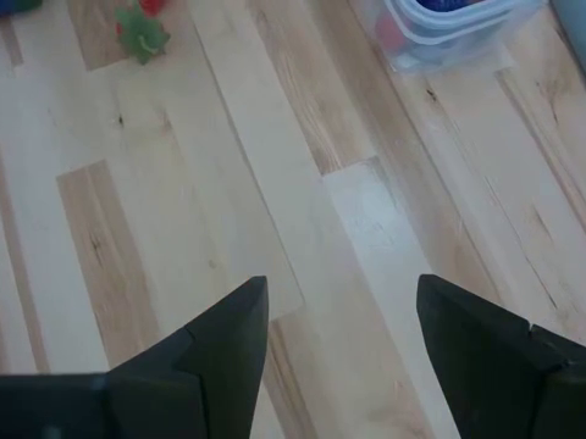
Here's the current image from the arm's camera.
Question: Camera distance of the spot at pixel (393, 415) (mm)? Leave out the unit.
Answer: 245

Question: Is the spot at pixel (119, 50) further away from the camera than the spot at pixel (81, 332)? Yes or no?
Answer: Yes.

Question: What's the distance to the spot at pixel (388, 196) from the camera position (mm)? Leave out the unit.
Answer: 278

